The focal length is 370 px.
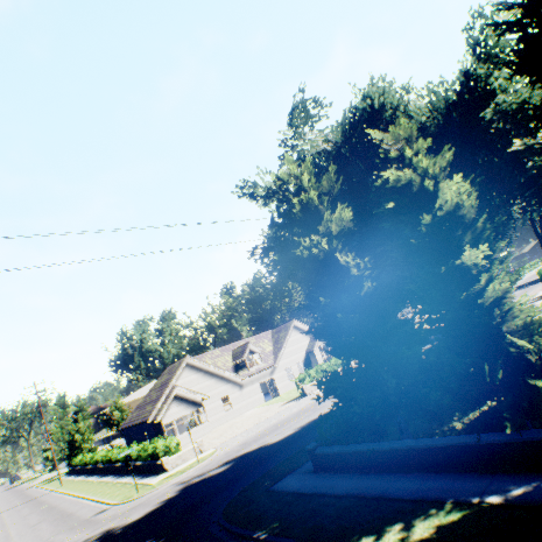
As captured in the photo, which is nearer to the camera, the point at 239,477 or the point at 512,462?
the point at 512,462

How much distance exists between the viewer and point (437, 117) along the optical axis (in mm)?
14016

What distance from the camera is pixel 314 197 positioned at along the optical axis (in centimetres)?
1263

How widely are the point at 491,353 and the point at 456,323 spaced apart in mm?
1136

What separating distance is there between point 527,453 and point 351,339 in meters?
5.25

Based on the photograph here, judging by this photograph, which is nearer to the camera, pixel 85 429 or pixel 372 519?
pixel 372 519

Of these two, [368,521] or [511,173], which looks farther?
[511,173]

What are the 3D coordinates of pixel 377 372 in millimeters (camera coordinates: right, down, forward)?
(3527, 3316, 11878)

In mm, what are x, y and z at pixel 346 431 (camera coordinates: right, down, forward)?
(2420, 5023, 11396)

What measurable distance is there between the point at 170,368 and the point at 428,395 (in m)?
34.9

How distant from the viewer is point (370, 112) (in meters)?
14.2

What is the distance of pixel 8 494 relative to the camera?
211ft

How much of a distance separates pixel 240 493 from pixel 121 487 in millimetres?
16323

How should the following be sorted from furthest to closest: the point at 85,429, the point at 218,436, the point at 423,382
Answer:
1. the point at 85,429
2. the point at 218,436
3. the point at 423,382

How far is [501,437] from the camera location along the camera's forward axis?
793cm

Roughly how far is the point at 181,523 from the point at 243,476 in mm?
3480

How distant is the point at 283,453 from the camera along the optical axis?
17610 mm

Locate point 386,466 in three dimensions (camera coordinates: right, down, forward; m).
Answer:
(3.46, 5.79, 10.65)

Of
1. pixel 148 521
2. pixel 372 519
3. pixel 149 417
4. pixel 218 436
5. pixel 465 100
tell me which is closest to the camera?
pixel 372 519

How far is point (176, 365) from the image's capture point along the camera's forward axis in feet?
131

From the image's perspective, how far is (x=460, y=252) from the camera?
9.65 metres

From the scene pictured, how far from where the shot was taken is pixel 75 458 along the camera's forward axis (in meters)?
53.4

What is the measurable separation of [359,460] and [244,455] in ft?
36.3
